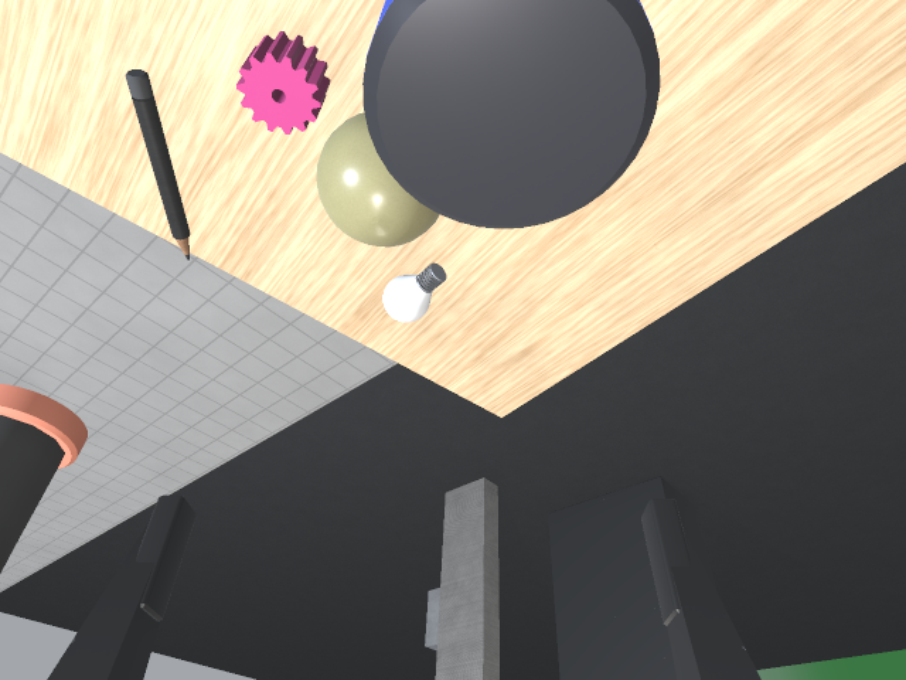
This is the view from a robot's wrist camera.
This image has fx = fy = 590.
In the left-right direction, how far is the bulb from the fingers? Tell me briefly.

It comes to 0.6 inches to the left.

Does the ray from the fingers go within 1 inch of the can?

No.

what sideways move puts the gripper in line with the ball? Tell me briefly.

From here, 1.1 inches to the left.

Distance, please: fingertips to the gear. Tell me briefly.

It measures 7.2 inches.

